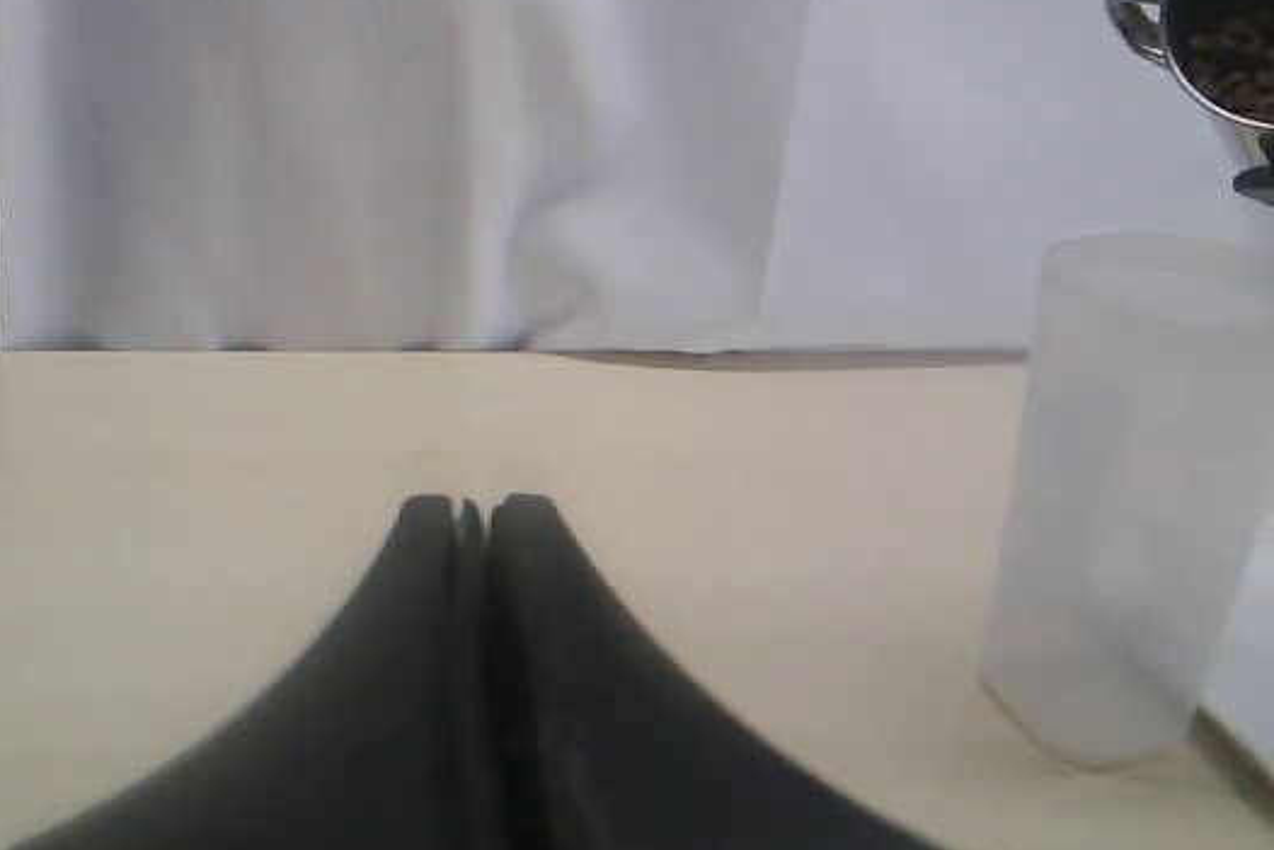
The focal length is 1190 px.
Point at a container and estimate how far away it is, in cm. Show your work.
Pixel: (1137, 497)
Edges: (1100, 764), (1179, 237)
Size in the image = √((1179 − 1100)² + (764 − 237)²) = 533 px
Physical size ≈ 17.1 cm
Distance from the camera = focal length × physical size ÷ size in the image = 1190 × 17.1 ÷ 533 = 38.2 cm
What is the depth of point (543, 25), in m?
0.600
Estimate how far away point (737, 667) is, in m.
0.434
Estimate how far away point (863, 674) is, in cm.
43.3
